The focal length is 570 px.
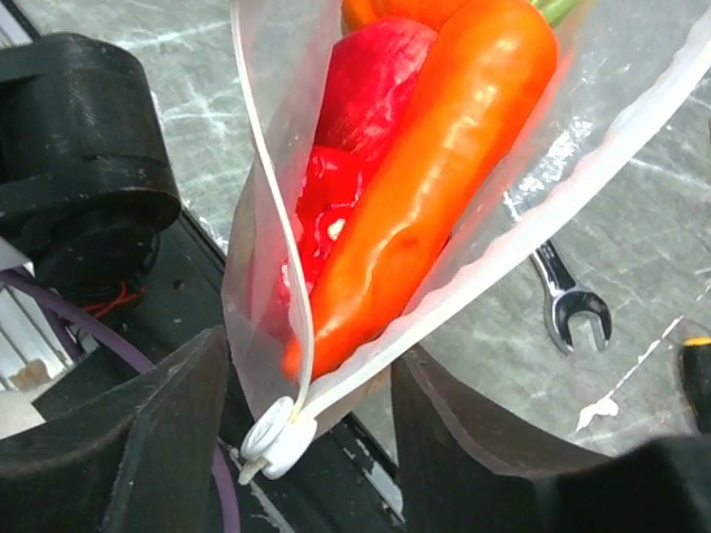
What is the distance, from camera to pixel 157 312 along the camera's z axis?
0.320 m

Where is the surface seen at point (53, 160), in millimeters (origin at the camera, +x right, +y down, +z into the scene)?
(-110, -38, 199)

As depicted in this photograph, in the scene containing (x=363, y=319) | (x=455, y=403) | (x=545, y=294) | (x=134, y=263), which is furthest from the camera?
(x=545, y=294)

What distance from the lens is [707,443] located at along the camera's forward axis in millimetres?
34

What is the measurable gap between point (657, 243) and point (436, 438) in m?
0.384

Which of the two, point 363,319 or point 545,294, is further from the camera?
point 545,294

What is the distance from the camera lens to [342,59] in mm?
227

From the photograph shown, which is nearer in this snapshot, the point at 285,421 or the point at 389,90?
the point at 285,421

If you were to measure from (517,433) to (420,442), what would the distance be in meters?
0.017

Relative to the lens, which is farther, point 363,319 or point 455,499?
point 363,319

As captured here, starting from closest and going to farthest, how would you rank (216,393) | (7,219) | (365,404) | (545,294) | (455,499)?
1. (455,499)
2. (216,393)
3. (7,219)
4. (365,404)
5. (545,294)

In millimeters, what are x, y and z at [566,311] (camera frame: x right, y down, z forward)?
(136, 29, 372)

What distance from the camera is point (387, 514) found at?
0.322 m

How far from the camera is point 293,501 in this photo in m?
0.312

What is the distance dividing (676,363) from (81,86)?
0.388 metres

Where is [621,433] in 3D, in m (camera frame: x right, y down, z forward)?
(0.169, 0.106, 0.365)

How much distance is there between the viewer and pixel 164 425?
0.296 ft

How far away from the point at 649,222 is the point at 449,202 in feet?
0.982

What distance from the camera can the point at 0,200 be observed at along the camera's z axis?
19.1 cm

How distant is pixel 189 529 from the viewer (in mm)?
107

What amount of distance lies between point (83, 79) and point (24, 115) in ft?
0.084

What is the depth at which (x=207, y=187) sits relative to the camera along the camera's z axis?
1.161 ft

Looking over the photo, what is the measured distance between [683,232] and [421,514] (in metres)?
0.397
